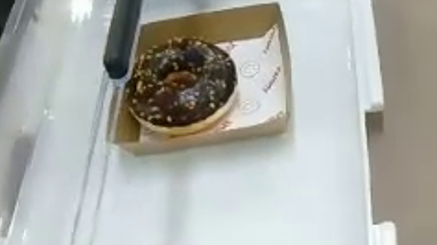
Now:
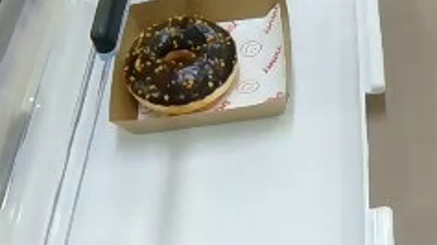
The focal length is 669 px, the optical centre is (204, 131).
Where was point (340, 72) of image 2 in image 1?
[338, 91]
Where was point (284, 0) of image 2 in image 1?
[282, 21]
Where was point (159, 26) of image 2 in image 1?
[159, 48]
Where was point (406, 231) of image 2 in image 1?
out of view
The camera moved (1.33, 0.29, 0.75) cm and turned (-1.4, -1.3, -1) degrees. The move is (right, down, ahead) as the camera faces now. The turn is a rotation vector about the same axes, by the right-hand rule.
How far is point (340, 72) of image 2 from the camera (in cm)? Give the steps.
Same point in image 1: (338, 91)
Lens distortion: small
Corrected for the turn = (338, 91) rotated by (1.4, 1.3, 1) degrees = (355, 77)
Shift in x = 355 − 340 = 15 px
Pixels from centre = 355 − 204 = 151 px
Depth = (focal length × move right − pixels from centre × move ahead) ÷ shift = (669 × 1.33 − 151 × 0.75) ÷ 15 = (889.77 − 113.25) ÷ 15 = 776.52 ÷ 15 = 51.8 cm
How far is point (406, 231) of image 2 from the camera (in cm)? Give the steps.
Same point in image 1: out of view, so can't triangulate
Estimated depth ≈ 44.0 cm
